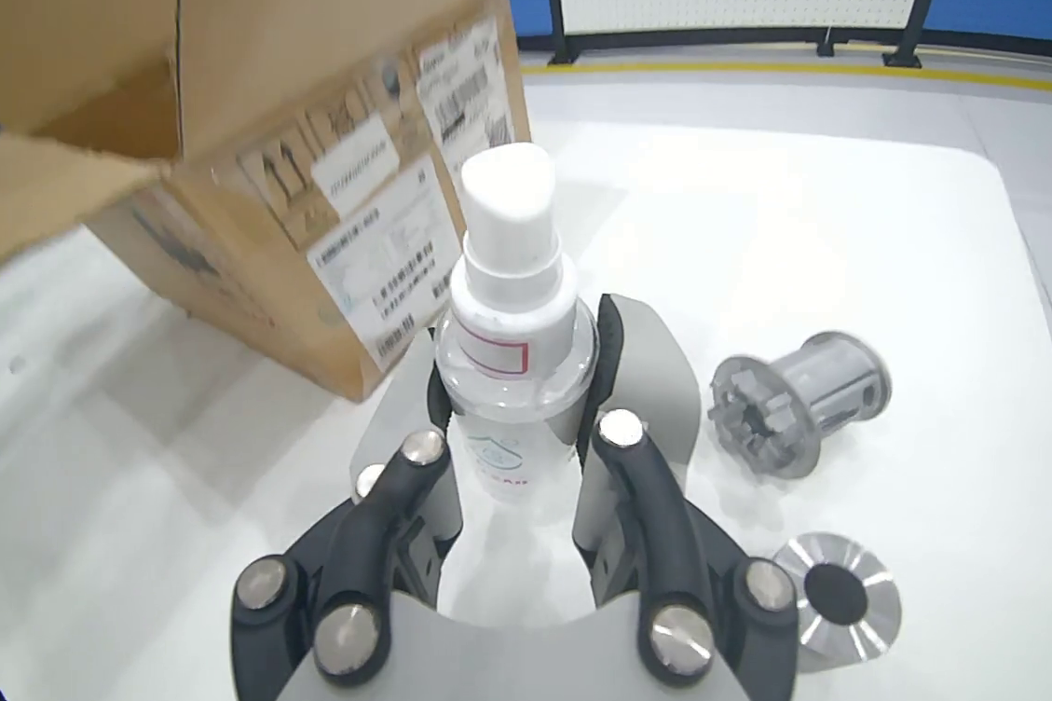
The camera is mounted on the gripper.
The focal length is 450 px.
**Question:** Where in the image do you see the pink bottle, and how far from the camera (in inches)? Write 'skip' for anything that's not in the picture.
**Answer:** skip

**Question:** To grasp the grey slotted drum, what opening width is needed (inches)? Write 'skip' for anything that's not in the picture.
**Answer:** Best guess: 1.8 inches.

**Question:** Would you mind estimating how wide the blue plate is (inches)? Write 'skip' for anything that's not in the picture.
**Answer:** skip

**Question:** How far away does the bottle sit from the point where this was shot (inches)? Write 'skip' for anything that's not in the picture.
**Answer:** Approximately 3.1 inches.

